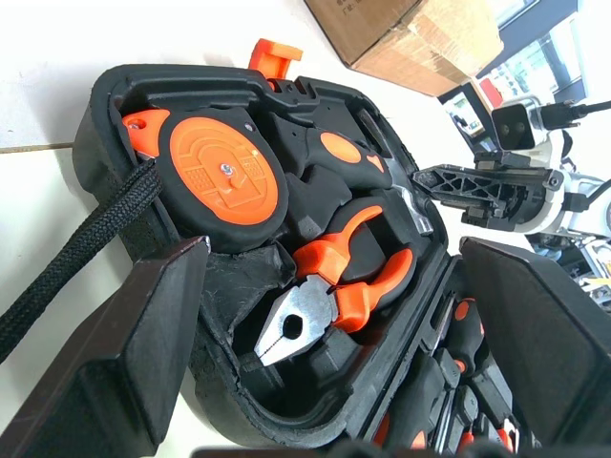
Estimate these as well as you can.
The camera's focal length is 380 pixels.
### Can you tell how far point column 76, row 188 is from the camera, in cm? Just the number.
13.2

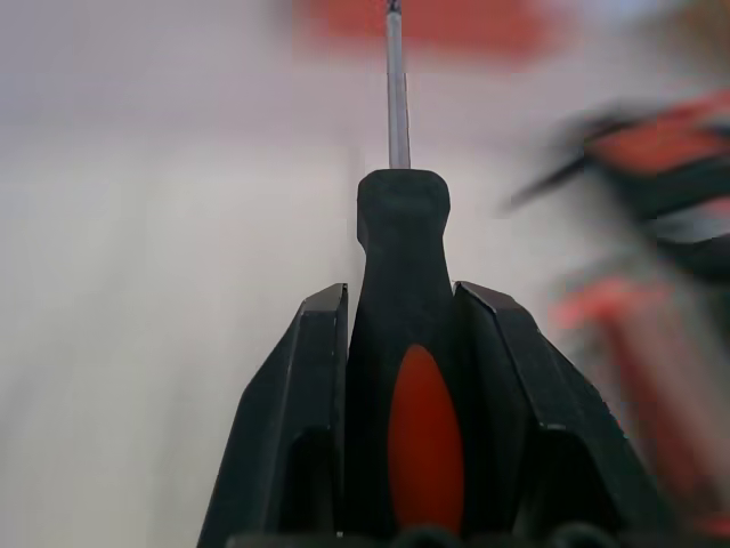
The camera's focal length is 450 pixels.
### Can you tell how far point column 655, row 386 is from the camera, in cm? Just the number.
15.8

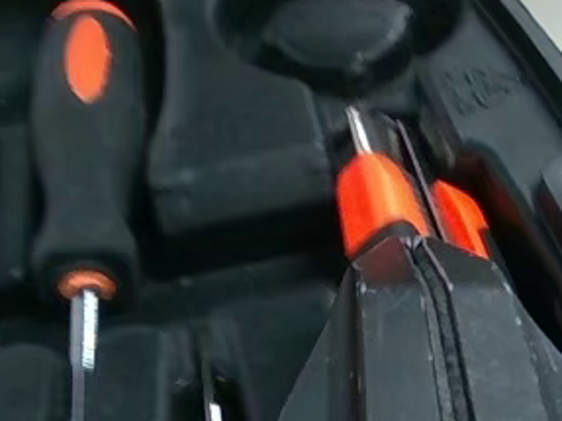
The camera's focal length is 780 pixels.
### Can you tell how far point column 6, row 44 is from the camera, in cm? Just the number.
18.6

